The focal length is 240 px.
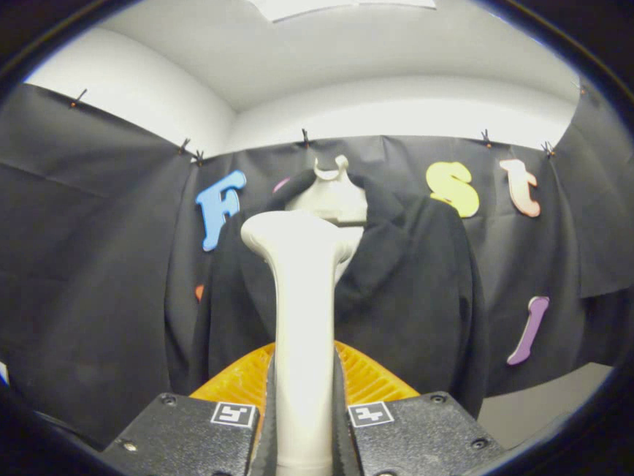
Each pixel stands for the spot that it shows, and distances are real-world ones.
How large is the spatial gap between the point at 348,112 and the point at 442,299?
131.2 centimetres

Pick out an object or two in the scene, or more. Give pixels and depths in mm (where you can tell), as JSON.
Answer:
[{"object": "pale hanger", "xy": [334, 191]}, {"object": "black jacket", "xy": [411, 304], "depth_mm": 246}, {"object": "cream garment steamer", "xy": [302, 311], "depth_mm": 118}]

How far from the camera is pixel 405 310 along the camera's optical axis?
0.803ft

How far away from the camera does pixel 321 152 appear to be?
3.112ft

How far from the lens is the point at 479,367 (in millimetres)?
204

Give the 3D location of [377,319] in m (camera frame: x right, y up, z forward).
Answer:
(0.069, -0.106, 0.247)

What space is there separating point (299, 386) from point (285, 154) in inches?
41.30

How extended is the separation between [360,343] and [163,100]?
1803 mm

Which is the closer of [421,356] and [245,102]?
[421,356]

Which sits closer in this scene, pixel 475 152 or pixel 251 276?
pixel 251 276

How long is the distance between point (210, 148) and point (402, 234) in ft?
5.648

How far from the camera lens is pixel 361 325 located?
0.810ft

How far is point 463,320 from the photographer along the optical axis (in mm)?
225

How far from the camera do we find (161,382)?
2.043 feet

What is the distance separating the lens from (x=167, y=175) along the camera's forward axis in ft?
2.918

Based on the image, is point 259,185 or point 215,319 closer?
point 215,319

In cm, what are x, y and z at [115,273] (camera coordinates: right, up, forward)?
(-72.1, -13.5, 59.5)

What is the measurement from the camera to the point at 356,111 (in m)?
1.153
